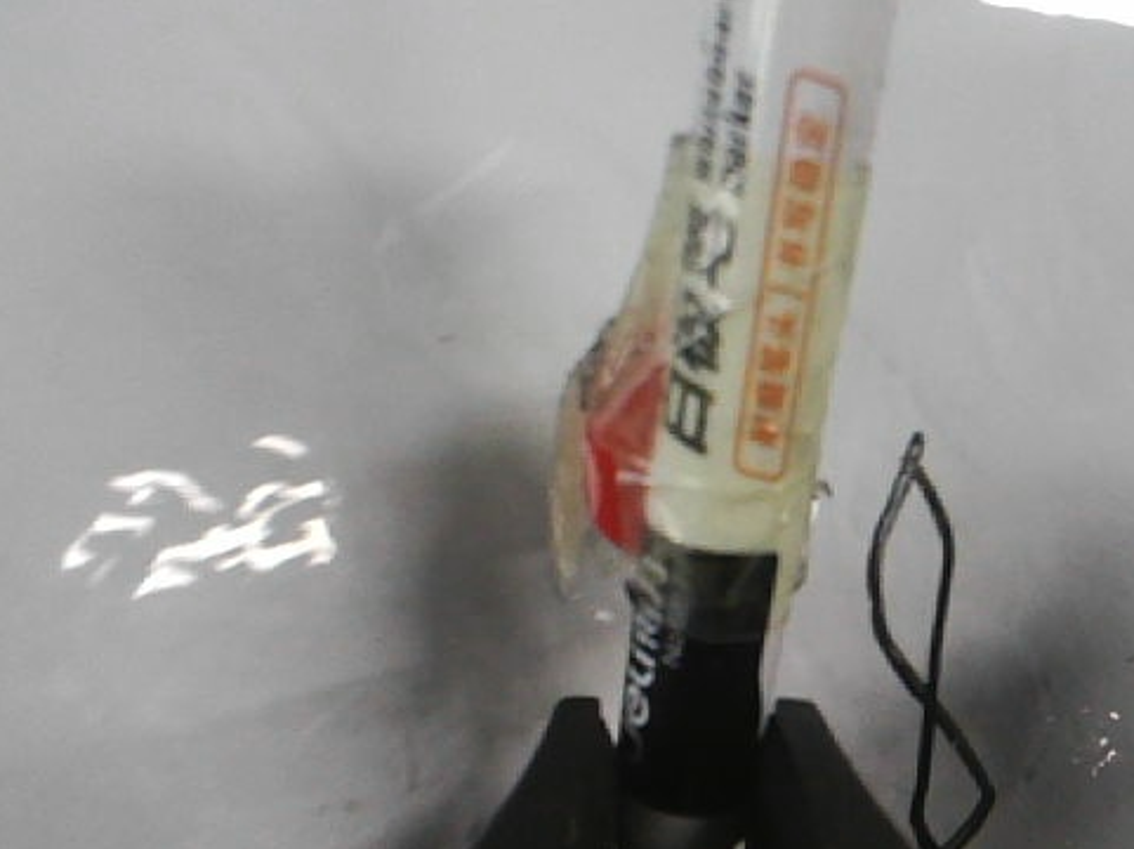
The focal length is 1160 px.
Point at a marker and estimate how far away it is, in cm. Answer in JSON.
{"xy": [724, 409], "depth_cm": 9.5}
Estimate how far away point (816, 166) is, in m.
0.090
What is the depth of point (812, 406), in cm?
9.9
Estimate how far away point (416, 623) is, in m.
0.125
